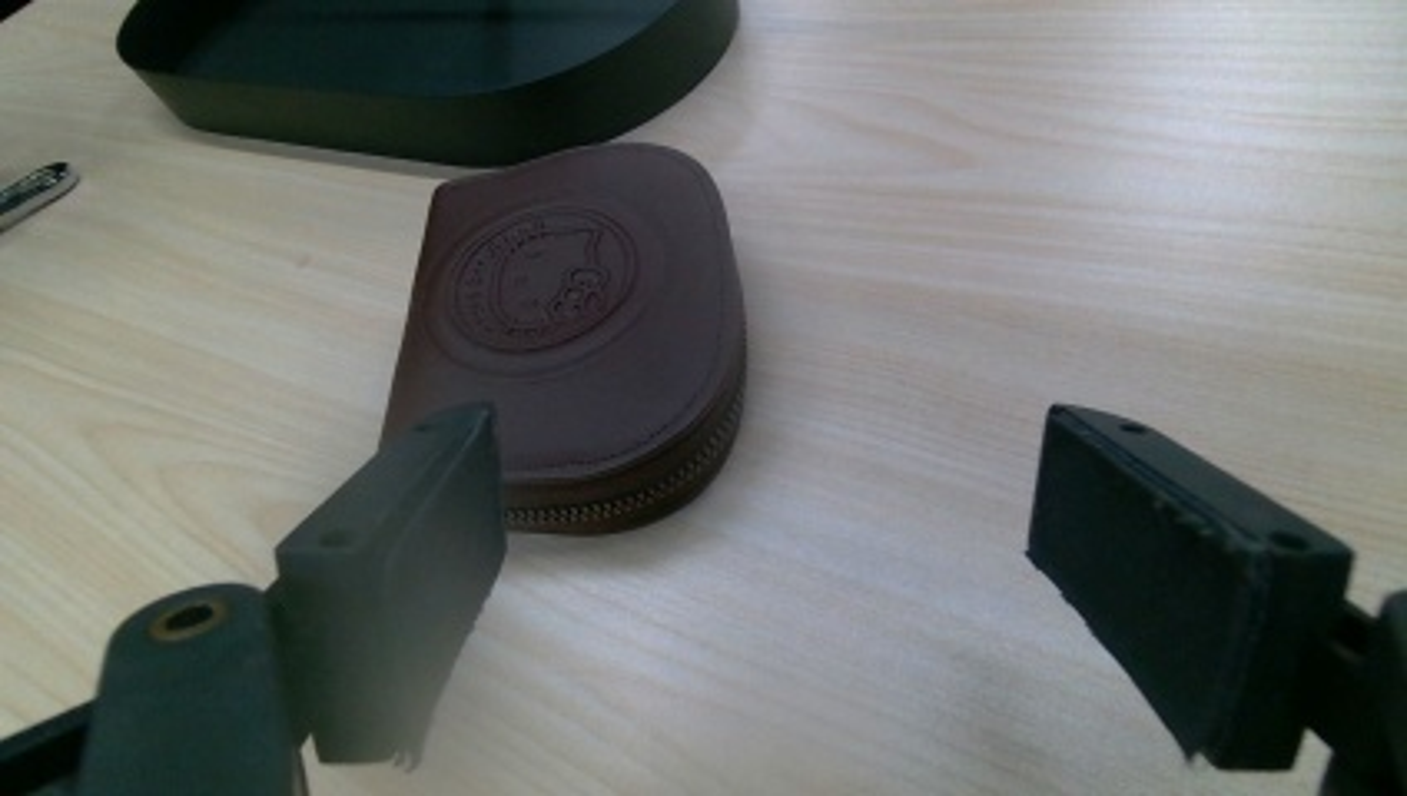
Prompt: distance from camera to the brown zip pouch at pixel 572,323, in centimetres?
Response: 16.9 centimetres from the camera.

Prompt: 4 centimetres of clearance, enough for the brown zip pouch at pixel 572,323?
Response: No.

